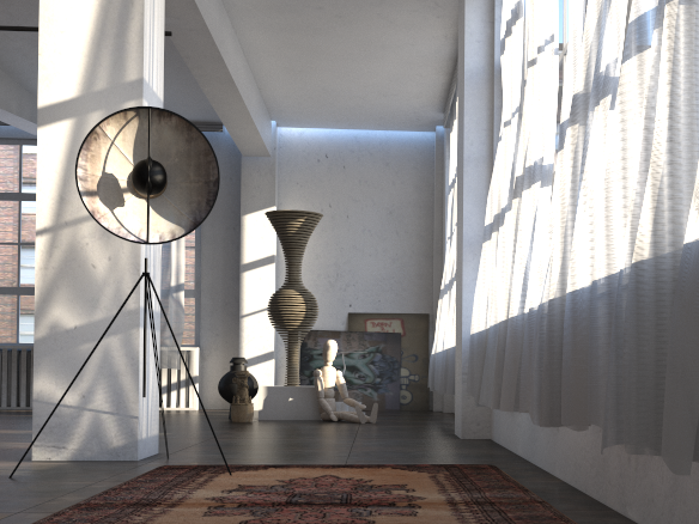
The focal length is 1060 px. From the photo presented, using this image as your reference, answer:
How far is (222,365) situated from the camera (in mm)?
15163

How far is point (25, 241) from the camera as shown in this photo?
15.4m

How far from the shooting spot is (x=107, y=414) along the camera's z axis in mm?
6250

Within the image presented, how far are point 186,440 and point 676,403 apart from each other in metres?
6.15

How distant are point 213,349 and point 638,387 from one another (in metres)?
12.9

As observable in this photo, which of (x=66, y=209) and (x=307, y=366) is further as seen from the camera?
(x=307, y=366)

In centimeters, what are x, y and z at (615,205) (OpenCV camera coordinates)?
(81, -18, 318)

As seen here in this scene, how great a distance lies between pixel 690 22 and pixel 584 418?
56.7 inches

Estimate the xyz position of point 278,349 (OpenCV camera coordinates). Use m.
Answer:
(-1.00, 1.25, 15.17)

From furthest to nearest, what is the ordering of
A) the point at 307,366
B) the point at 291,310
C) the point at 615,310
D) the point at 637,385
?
the point at 307,366
the point at 291,310
the point at 615,310
the point at 637,385

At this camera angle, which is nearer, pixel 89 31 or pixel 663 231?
pixel 663 231

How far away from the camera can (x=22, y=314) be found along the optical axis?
50.1 ft

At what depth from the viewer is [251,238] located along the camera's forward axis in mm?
14961

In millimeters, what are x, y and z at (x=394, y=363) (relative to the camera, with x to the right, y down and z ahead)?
(627, 1422, 14927)

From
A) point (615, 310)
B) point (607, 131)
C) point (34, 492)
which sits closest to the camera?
point (615, 310)

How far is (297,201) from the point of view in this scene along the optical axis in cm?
1538

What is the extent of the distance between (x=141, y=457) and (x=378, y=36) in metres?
6.12

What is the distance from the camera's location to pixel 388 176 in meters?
15.4

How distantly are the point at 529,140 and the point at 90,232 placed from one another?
8.48 ft

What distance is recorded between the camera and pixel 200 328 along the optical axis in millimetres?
15330

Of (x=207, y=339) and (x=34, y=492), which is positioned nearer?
(x=34, y=492)

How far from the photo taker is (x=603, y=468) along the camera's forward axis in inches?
159

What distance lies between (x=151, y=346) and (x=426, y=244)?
8994 mm
